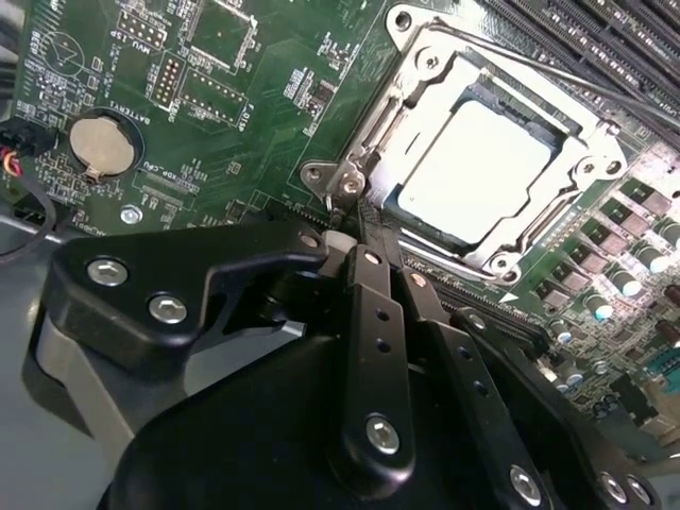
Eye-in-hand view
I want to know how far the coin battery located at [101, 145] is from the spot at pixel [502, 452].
5.5 in
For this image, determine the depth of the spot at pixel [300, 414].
2.7 in
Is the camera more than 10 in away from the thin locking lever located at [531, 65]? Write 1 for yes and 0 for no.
0
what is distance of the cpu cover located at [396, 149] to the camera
5.5 in
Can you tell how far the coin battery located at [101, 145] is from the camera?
5.3 in
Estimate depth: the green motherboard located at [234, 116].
5.5 in
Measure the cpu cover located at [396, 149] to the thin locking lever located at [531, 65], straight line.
1.9 in
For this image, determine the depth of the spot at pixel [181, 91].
5.3 in
